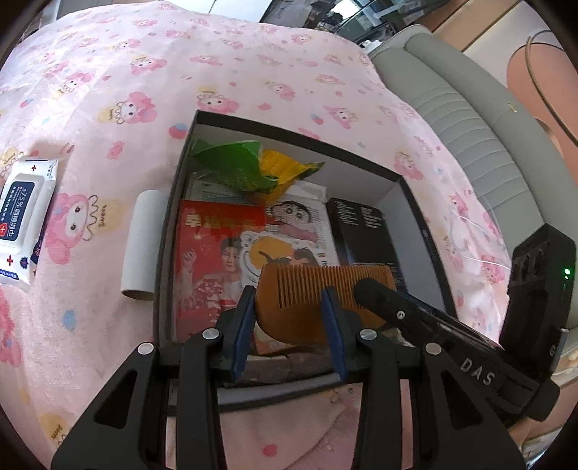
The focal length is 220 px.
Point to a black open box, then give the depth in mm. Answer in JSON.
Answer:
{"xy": [289, 134], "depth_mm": 219}

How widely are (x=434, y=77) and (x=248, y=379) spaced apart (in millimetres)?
1134

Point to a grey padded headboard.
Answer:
(470, 119)

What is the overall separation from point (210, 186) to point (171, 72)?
0.999ft

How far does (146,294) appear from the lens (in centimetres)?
16.2

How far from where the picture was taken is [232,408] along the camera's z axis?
0.270ft

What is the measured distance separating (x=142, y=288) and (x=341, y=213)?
0.24m

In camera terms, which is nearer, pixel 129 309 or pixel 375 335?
pixel 375 335

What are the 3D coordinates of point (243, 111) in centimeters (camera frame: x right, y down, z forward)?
(-7.6, -21.8, 34.2)

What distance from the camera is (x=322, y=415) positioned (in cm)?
18.0

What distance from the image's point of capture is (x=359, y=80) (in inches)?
23.91

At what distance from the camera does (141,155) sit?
0.22m

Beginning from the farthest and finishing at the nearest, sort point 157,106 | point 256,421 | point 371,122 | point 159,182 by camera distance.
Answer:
point 371,122 > point 157,106 > point 159,182 > point 256,421

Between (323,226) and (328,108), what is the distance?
0.35 metres

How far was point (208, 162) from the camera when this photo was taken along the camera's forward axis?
19.5 centimetres

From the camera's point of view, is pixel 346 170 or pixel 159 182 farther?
pixel 346 170

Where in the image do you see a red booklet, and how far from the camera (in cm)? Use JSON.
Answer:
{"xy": [206, 253], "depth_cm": 18.5}

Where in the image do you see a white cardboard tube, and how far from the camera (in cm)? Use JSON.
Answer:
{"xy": [143, 246], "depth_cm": 15.8}

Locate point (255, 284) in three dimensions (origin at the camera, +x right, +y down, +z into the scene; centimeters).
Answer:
(-2.7, 4.1, 18.6)

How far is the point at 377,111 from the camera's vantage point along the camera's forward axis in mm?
494

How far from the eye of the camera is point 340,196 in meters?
0.32
